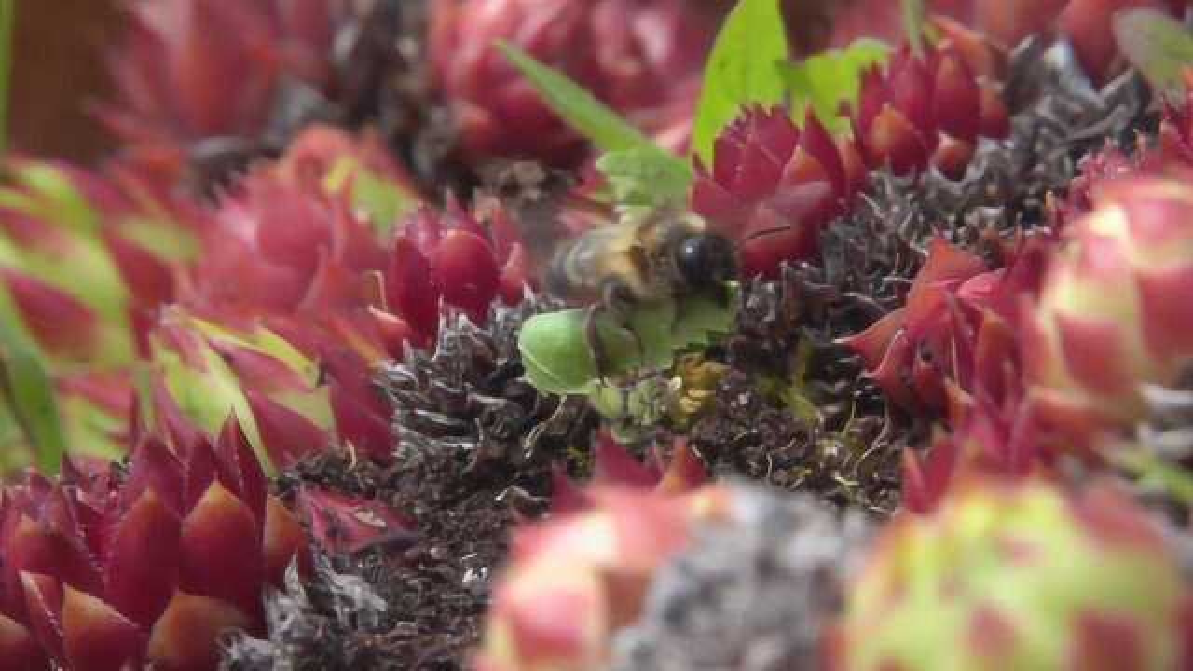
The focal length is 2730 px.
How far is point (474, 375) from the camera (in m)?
0.18
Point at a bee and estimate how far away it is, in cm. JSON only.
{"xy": [640, 267], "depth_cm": 17.5}
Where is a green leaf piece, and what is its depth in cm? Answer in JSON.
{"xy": [621, 343], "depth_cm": 17.6}
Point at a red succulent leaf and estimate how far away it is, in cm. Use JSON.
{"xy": [222, 552], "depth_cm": 16.9}
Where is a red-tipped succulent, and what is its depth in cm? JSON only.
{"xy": [942, 334], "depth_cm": 16.7}
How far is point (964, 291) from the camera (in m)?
0.16
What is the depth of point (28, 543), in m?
0.17
